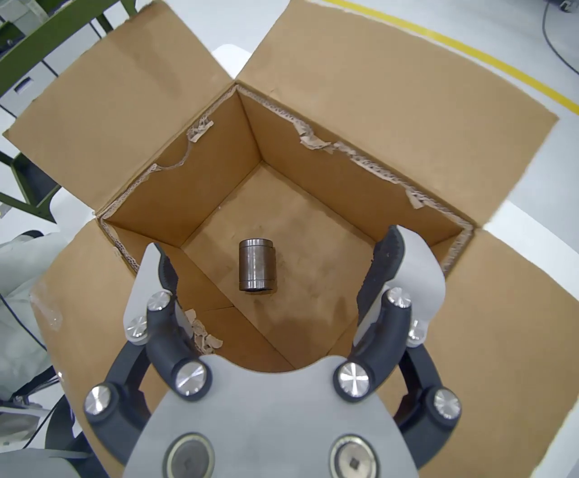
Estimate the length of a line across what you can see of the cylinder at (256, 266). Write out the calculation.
Real size ≈ 5.3 cm
Endpoints: (238, 266), (276, 266)
Apparent size = 276 - 238 = 38 px
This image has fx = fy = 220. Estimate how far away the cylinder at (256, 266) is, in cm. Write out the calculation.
Distance from the camera = focal length × real size / apparent size = 220 × 5.3 / 38 = 30.7 cm
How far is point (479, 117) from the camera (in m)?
0.168
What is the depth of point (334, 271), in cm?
32.3
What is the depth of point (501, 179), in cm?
16.1
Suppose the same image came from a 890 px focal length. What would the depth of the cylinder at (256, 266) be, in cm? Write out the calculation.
Distance from the camera = focal length × real size / apparent size = 890 × 5.3 / 38 = 124.1 cm
